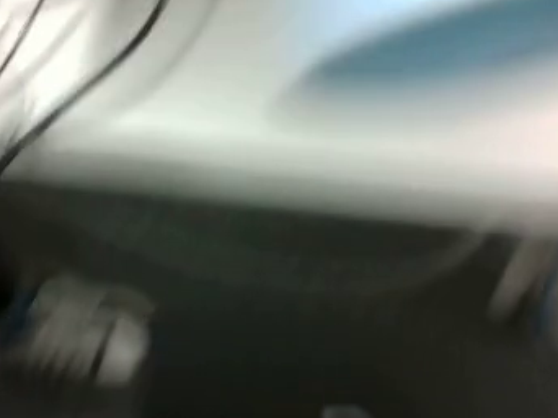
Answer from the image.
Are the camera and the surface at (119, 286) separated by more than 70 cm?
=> no
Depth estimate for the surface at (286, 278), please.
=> roughly 44.0 cm
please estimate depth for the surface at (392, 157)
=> roughly 47.8 cm
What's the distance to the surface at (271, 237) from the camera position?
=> roughly 45.5 cm
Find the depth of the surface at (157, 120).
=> roughly 45.8 cm
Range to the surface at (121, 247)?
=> roughly 44.4 cm
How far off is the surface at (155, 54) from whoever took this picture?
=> roughly 47.1 cm
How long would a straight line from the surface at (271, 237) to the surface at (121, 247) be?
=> roughly 6.9 cm
